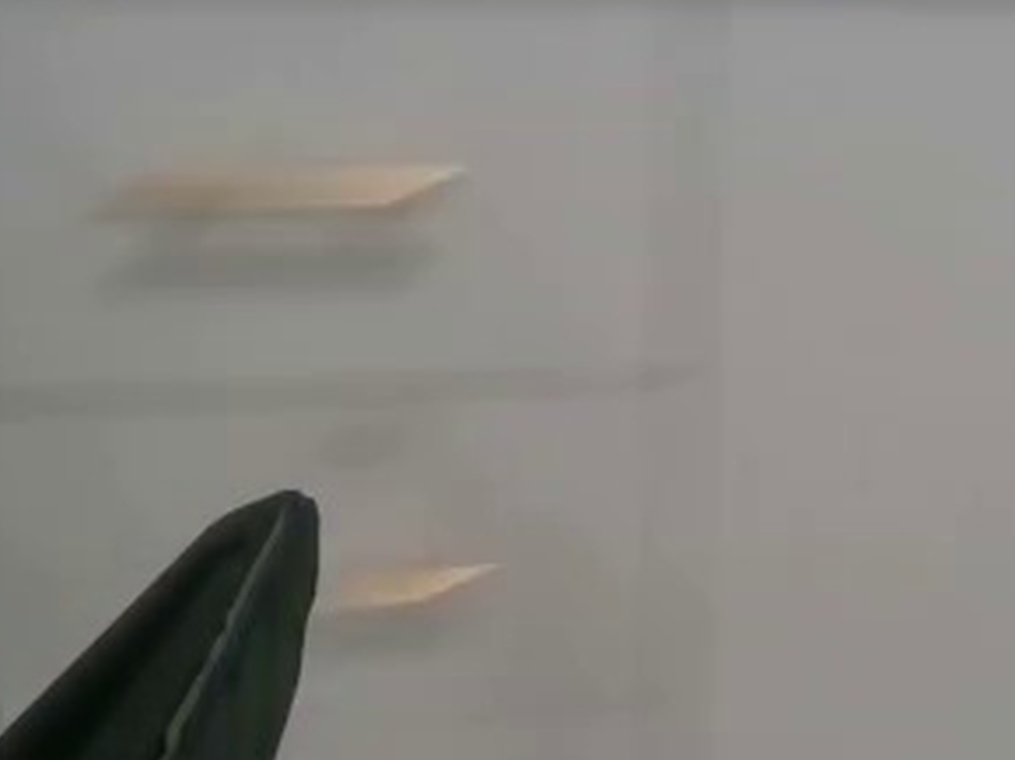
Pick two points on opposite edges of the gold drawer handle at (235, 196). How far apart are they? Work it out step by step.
Physical size ≈ 15.7 cm
Opposite edges: (106, 203), (441, 186)
Apparent size = √((441 − 106)² + (203 − 186)²) = 335 px
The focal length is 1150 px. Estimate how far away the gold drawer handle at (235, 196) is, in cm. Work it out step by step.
Depth = focal length × physical size / apparent size = 1150 × 15.7 / 335 = 53.9 cm
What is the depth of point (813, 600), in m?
0.711
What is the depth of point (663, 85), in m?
0.543
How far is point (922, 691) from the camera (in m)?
0.763
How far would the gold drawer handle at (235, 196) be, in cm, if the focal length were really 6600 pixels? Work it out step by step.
Depth = focal length × physical size / apparent size = 6600 × 15.7 / 335 = 309.3 cm
